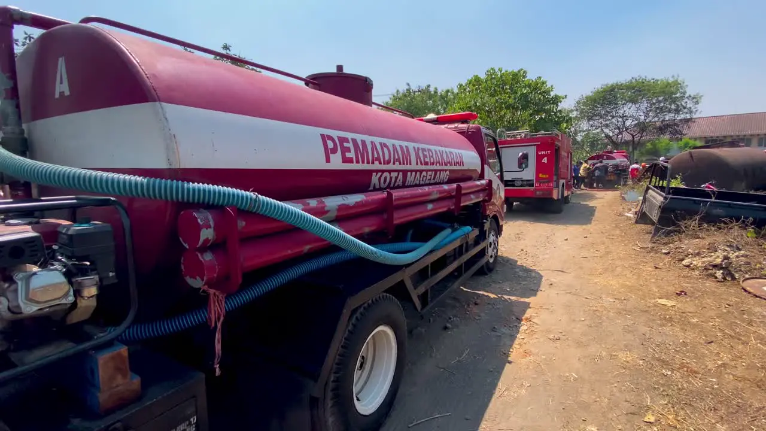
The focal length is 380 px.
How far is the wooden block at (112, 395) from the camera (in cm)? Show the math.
Endpoints: (87, 405), (140, 381)
True size ≈ 22.4 cm
Apparent size = √((140 − 87)² + (405 − 381)²) = 58 px
Distance from the camera = focal length × true size / apparent size = 380 × 22.4 / 58 = 146.8 cm
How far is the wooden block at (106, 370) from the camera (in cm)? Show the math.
Endpoints: (87, 369), (128, 356)
True size ≈ 16.4 cm
Apparent size = √((128 − 87)² + (369 − 356)²) = 43 px
Distance from the camera = focal length × true size / apparent size = 380 × 16.4 / 43 = 144.9 cm
